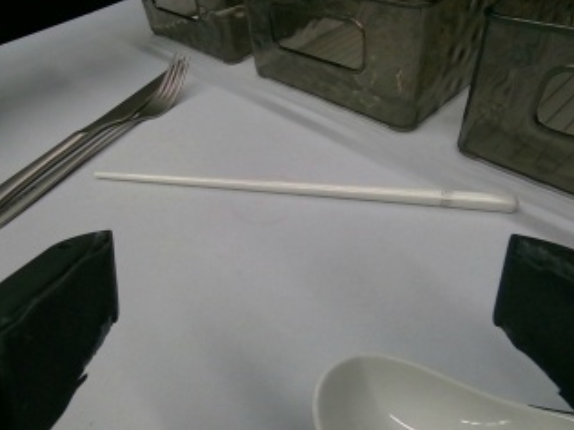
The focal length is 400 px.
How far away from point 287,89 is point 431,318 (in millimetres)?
207

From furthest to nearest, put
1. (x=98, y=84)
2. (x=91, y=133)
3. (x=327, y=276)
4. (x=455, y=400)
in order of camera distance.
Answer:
(x=98, y=84) → (x=91, y=133) → (x=327, y=276) → (x=455, y=400)

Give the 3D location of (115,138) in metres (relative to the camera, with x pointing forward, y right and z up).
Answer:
(0.289, -0.129, 0.057)

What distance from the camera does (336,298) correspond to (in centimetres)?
17.4

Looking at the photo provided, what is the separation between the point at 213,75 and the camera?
13.38 inches

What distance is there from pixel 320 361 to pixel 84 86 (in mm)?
340

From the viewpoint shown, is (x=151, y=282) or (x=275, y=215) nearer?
(x=151, y=282)

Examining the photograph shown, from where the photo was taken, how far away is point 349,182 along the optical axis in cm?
22.4

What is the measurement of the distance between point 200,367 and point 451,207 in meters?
0.143

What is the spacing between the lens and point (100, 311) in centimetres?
7.7

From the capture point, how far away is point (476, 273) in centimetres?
17.6

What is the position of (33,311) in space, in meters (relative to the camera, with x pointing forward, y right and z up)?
(0.058, -0.039, -0.015)

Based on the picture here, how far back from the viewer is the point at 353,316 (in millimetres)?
168

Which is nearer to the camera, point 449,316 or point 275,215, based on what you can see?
point 449,316

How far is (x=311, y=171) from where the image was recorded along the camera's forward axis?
235mm

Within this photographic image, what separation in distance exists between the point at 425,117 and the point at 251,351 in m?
0.181

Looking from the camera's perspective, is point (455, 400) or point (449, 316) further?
point (449, 316)

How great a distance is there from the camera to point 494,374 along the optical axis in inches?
5.72

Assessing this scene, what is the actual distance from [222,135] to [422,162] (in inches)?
5.22

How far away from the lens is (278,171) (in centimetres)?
23.9

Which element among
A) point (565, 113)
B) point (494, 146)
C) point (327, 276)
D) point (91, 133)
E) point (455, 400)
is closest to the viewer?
point (455, 400)

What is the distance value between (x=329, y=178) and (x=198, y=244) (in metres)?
0.083

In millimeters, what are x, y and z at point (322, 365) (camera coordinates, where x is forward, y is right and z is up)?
(154, 14, -59)
